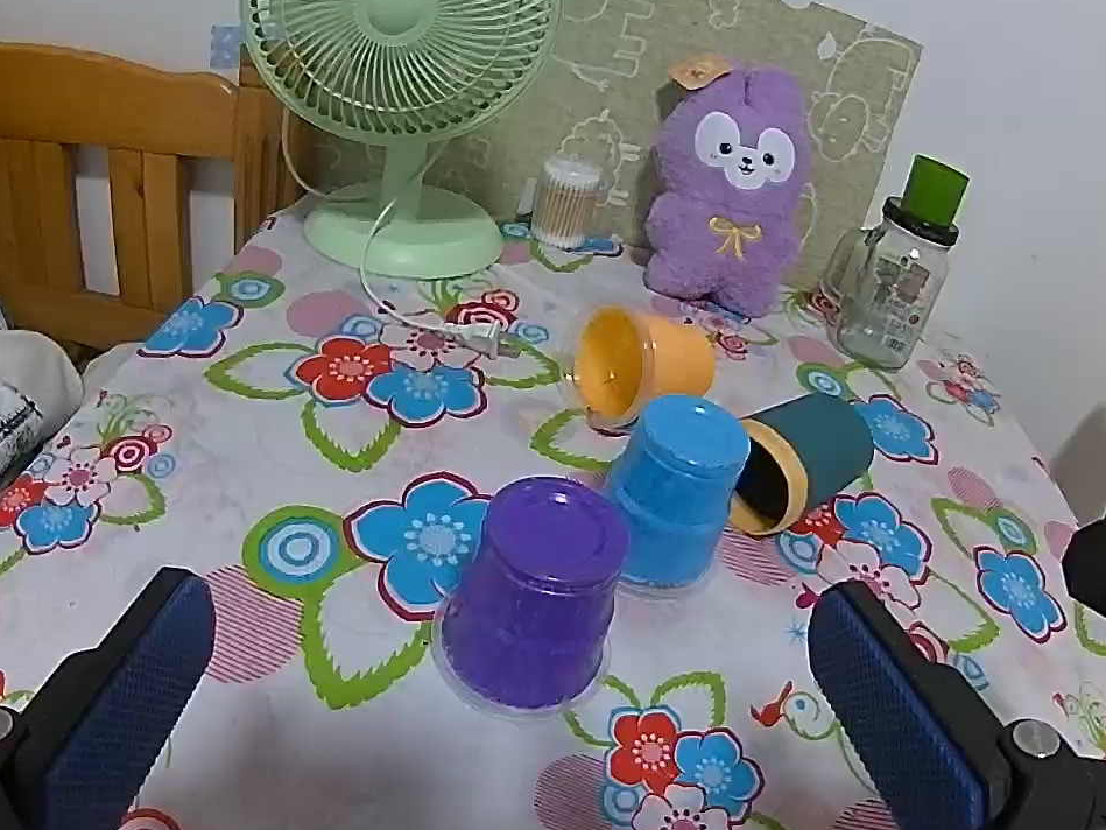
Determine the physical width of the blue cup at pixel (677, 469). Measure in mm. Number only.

58

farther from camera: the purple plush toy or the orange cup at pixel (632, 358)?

purple plush toy

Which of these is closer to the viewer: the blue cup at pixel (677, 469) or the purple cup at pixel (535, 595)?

purple cup

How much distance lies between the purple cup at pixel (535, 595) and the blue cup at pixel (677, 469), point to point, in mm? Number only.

95

